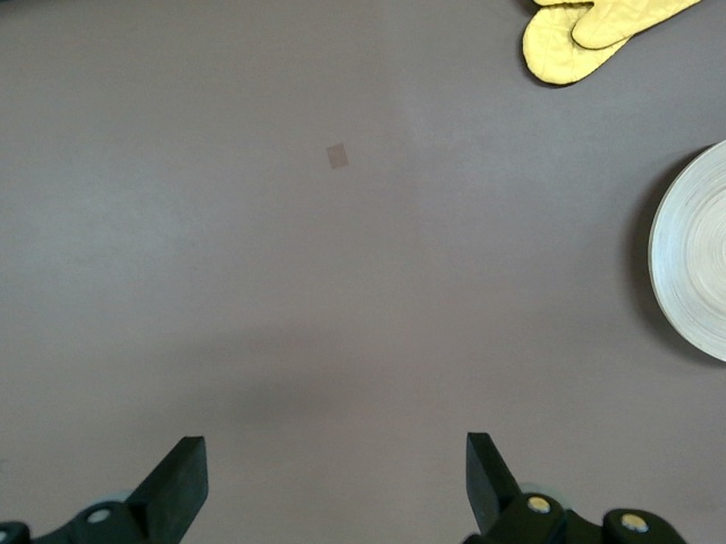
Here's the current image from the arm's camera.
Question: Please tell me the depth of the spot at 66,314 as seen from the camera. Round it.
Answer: 0.64 metres

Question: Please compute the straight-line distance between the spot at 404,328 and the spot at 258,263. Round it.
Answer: 0.22 metres

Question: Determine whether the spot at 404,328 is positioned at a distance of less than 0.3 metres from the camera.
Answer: no

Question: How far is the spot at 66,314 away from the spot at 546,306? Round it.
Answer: 0.68 metres

